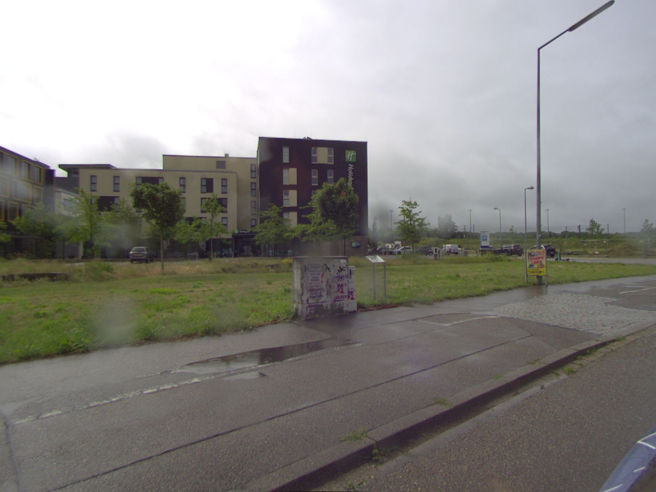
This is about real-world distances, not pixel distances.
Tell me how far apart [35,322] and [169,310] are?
2.39 metres

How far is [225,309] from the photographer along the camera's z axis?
27.3ft

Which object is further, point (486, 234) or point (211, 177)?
point (211, 177)

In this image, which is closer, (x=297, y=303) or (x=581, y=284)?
(x=297, y=303)

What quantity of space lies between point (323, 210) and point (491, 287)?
52.5 feet

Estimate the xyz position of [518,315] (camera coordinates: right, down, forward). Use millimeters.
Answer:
(3855, 1338, 8283)

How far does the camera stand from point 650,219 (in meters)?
70.0

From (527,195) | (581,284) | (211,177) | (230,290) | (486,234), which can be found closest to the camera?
(230,290)

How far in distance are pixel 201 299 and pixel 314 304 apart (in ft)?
14.8

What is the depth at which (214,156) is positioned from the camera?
6715cm

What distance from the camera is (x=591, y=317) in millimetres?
8324

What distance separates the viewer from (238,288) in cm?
1356

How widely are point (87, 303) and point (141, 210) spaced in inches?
454

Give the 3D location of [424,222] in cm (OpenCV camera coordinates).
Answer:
(925, -218, 3928)

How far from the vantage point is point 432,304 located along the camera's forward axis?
9585 mm

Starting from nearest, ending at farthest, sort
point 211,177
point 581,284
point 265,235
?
point 581,284, point 265,235, point 211,177

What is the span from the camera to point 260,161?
56.0m

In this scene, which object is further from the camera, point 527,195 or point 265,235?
point 265,235

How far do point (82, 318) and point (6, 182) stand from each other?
68326mm

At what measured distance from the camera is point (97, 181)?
60.8 metres

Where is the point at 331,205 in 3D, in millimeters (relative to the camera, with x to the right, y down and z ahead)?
(205, -2598, 26897)

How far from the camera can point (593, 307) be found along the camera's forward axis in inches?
382

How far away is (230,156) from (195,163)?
18.8 feet
